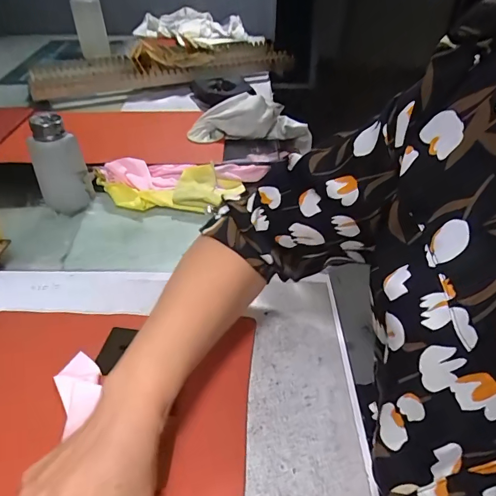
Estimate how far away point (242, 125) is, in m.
0.659
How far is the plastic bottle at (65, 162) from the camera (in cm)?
53.7
